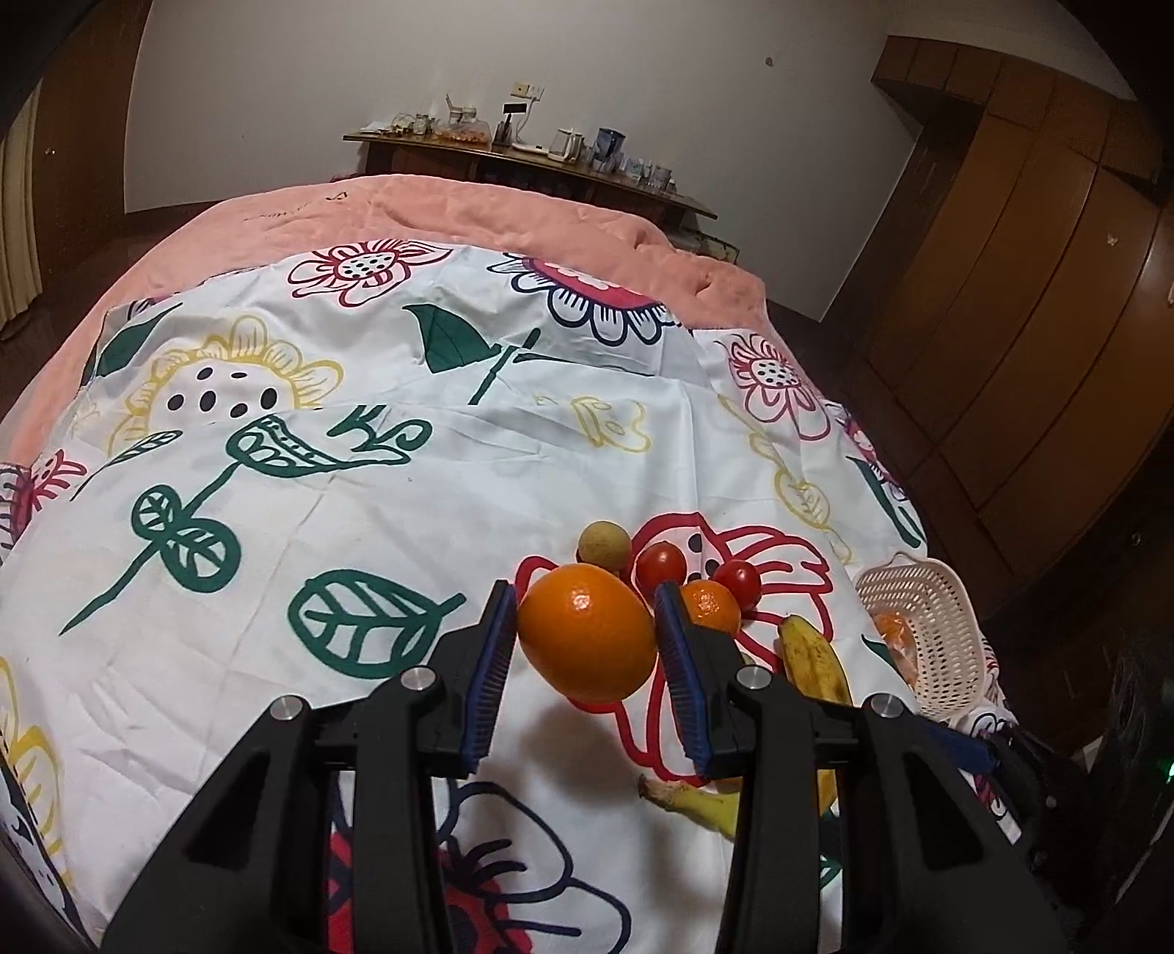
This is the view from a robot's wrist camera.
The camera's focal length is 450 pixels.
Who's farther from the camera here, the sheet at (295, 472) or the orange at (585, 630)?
sheet

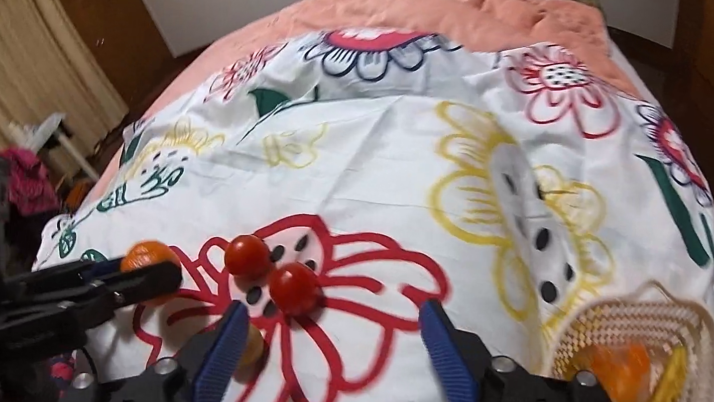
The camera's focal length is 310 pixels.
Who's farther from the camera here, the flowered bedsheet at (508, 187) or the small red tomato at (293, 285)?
flowered bedsheet

